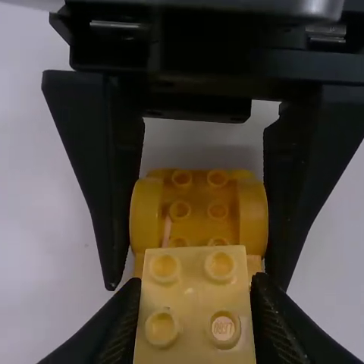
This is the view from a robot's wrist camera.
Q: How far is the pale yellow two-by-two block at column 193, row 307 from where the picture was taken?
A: 9 cm
